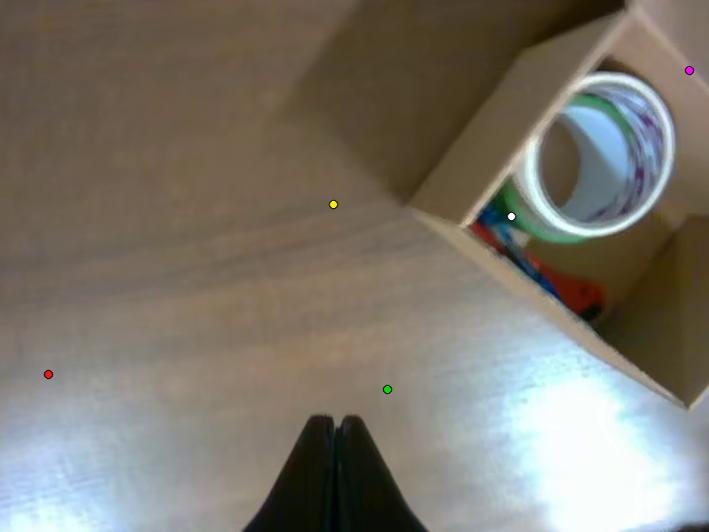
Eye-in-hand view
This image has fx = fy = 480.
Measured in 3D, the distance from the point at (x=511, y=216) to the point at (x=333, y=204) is 12.0 cm.
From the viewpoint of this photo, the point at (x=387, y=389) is 36.8 cm away.
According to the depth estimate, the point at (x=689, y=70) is 24.7 cm from the camera.
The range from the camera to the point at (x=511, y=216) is 32.3 cm.
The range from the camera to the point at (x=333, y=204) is 33.1 cm.
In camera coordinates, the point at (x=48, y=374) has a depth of 32.3 cm.
